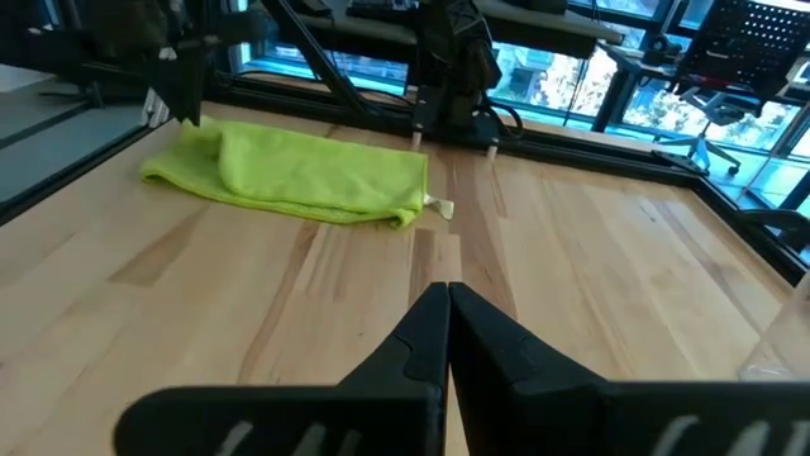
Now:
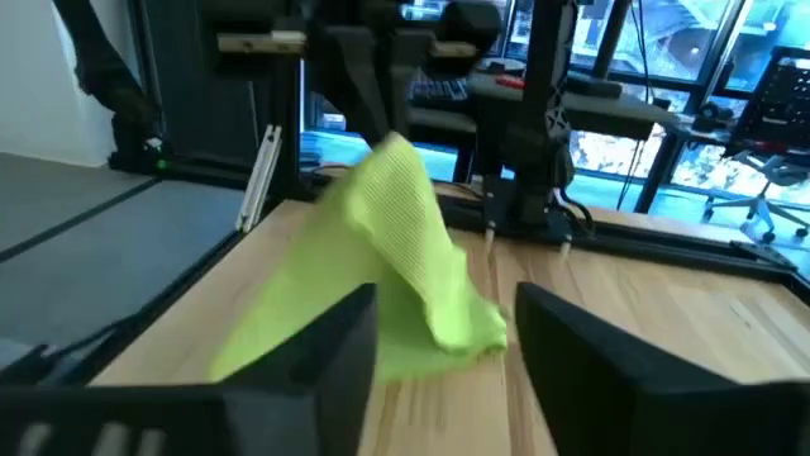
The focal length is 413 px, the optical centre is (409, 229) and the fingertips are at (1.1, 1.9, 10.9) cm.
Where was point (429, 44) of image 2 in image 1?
out of view
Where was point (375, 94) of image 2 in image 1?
out of view
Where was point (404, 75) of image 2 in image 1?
out of view
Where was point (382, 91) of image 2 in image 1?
out of view
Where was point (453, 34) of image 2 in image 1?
out of view
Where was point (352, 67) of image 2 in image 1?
out of view
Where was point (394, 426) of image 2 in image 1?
[290, 296]
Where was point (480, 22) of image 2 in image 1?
out of view
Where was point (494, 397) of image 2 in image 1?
[397, 270]
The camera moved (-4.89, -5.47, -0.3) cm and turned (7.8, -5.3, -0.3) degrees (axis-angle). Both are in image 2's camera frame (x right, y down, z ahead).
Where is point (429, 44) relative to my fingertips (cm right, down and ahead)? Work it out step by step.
Same point in image 1: out of view, so can't triangulate
Estimated depth: about 23.9 cm
Right of the camera = (x - centre x) * depth / focal length = (429 - 409) * 23.9 / 413 = 1.2 cm
Down from the camera = (y - centre y) * depth / focal length = (44 - 229) * 23.9 / 413 = -10.7 cm
Offset = (right, down, depth) - fingertips = (1.2, -10.7, 23.9) - (1.1, 1.9, 10.9) = (0.1, -12.6, 13.0) cm
Between the fingers? no
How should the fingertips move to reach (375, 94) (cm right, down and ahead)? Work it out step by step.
Same point in image 1: out of view, so can't triangulate
Estimated depth: about 23.5 cm
Right of the camera = (x - centre x) * depth / focal length = (375 - 409) * 23.5 / 413 = -1.9 cm
Down from the camera = (y - centre y) * depth / focal length = (94 - 229) * 23.5 / 413 = -7.7 cm
Offset = (right, down, depth) - fingertips = (-1.9, -7.7, 23.5) - (1.1, 1.9, 10.9) = (-3.0, -9.6, 12.6) cm
Between the fingers? no
